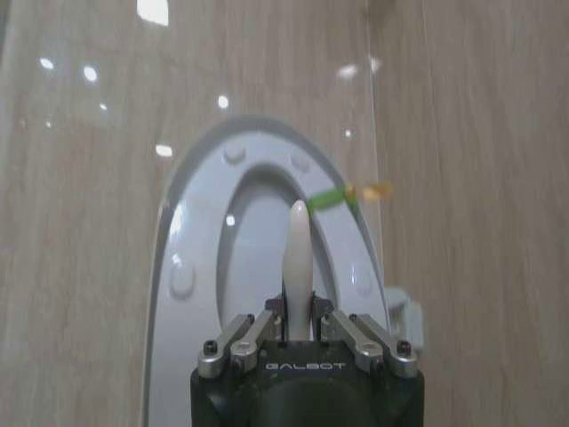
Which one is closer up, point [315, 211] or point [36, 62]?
Point [315, 211] sits closer.
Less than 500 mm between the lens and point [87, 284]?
nope
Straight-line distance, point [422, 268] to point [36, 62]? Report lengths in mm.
Somewhere around 1079 mm.
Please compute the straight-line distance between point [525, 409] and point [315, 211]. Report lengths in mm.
Around 490 mm, point to point.
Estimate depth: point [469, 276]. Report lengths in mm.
About 665 mm from the camera.
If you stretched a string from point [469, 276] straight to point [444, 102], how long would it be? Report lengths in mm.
That's roughly 353 mm.
